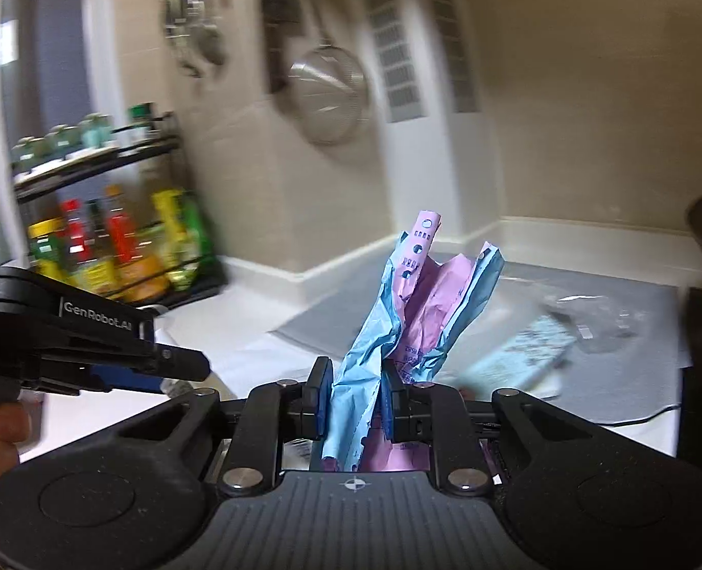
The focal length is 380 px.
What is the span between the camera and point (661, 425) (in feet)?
0.654

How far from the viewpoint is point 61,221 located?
61.7 centimetres

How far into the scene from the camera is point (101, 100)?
0.765 m

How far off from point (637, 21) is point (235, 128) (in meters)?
0.682

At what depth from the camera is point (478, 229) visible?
63.4 centimetres

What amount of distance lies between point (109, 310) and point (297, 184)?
462 millimetres

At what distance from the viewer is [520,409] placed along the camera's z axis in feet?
0.263

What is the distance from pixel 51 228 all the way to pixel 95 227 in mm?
103

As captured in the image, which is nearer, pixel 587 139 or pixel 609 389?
pixel 609 389

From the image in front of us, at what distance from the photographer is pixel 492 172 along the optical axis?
2.100ft

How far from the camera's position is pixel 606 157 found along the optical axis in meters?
0.484

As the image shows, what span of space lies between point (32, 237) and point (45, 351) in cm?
67.5

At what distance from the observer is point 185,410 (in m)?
0.082

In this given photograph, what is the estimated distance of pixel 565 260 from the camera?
0.591 m

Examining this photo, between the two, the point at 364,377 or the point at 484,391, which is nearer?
the point at 364,377

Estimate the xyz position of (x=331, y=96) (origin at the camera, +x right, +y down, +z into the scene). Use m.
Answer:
(-0.030, -0.289, 0.534)

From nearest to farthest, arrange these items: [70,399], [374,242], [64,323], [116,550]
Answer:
1. [116,550]
2. [64,323]
3. [70,399]
4. [374,242]

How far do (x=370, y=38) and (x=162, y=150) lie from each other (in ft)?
1.713

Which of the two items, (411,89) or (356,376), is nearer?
(356,376)

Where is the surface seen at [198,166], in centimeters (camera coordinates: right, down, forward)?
(-33.4, -25.8, 75.9)

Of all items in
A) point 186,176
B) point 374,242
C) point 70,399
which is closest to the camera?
point 70,399

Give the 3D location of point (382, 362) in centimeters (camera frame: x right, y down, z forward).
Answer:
(1.1, 2.7, 13.1)

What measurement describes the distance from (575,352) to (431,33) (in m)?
0.512
